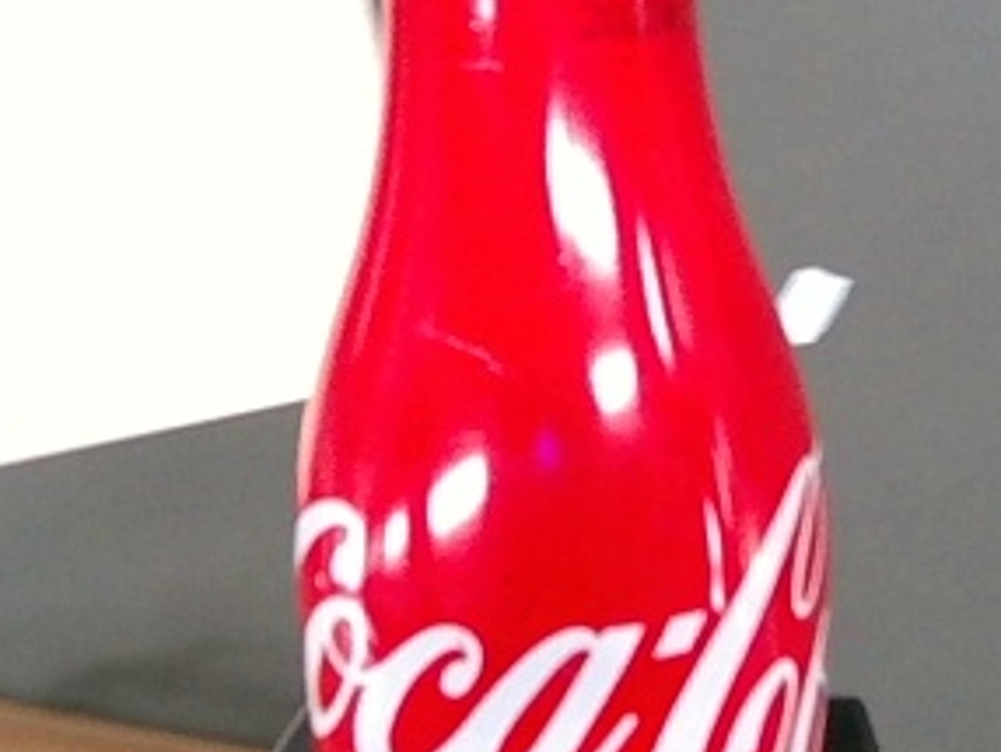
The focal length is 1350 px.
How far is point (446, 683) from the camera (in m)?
0.105
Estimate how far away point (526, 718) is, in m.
0.104
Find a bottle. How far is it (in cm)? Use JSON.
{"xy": [561, 554], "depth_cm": 10.2}
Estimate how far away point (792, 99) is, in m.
0.502
